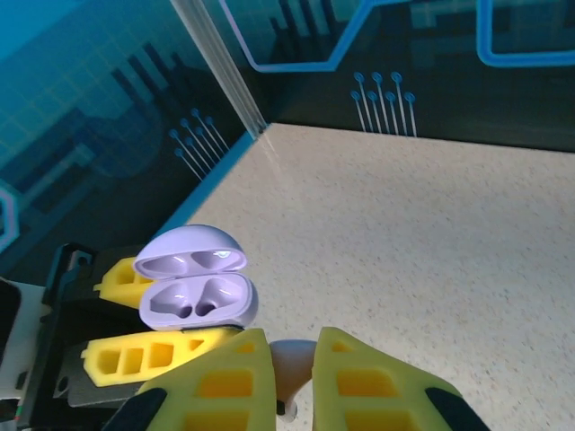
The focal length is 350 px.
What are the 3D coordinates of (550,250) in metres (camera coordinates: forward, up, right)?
(0.446, -0.041, 0.335)

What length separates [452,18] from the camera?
0.478m

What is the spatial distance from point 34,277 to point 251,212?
42.1cm

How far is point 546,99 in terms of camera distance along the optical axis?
48.6cm

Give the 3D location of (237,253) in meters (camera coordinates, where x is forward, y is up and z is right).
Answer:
(0.146, -0.014, -0.021)

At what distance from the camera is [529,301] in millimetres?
419

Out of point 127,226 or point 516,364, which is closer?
point 516,364

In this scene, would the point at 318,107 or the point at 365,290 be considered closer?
the point at 365,290

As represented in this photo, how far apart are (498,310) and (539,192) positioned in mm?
197

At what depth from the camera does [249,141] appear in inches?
36.21

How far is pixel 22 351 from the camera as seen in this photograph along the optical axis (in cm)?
15.7

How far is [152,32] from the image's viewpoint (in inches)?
27.50

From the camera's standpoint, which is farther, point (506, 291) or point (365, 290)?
point (365, 290)

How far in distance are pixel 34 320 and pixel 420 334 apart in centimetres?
41.2

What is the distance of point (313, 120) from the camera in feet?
2.669

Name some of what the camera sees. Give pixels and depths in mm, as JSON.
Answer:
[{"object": "held earbud", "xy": [289, 366], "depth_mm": 83}]

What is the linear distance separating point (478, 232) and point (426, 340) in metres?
0.178

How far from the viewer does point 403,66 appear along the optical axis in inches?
22.64
